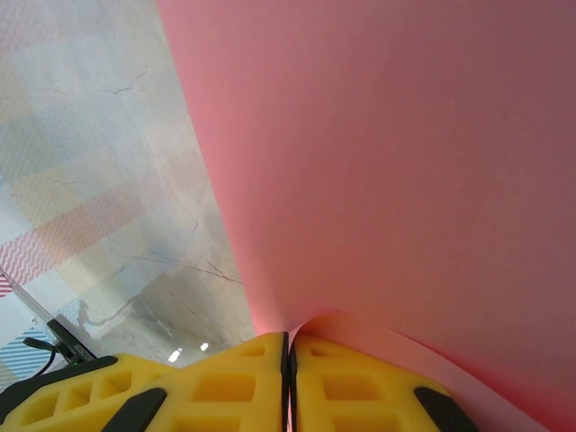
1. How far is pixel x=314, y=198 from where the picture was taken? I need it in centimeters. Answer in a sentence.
Pixel x=314, y=198 has a depth from the camera of 6.2 cm.
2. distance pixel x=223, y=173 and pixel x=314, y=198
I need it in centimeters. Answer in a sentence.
A string stretched from pixel x=223, y=173 to pixel x=314, y=198 would measure 2.3 cm.
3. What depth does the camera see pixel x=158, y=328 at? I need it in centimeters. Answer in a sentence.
From the lens, pixel x=158, y=328 is about 17.0 cm away.
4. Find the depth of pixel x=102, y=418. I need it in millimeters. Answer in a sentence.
Measured from the camera, pixel x=102, y=418 is 111 mm away.
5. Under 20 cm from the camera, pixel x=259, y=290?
yes
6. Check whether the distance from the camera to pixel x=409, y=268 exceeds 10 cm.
no
